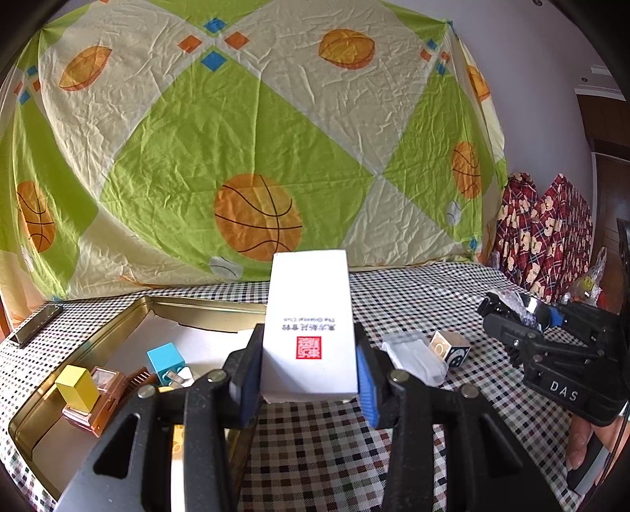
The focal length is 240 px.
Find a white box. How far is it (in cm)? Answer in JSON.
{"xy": [309, 360], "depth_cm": 9.5}
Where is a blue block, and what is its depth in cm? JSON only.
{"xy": [165, 358], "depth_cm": 19.2}
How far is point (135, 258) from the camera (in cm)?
37.6
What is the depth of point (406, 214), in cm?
49.2
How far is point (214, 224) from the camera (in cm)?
38.5
